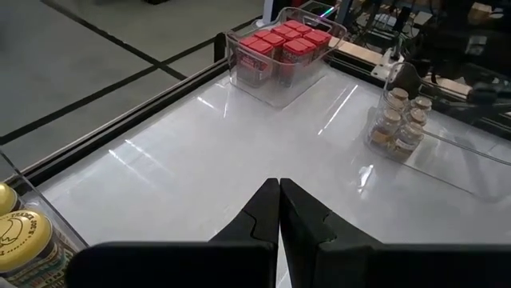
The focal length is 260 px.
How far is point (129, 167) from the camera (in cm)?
39.8
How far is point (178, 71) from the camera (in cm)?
210.4
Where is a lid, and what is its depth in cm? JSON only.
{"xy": [25, 226], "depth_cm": 21.1}
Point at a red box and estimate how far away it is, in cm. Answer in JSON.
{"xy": [293, 24], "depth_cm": 62.8}
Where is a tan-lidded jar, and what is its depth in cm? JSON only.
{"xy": [36, 251], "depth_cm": 20.8}
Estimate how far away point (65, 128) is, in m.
1.569
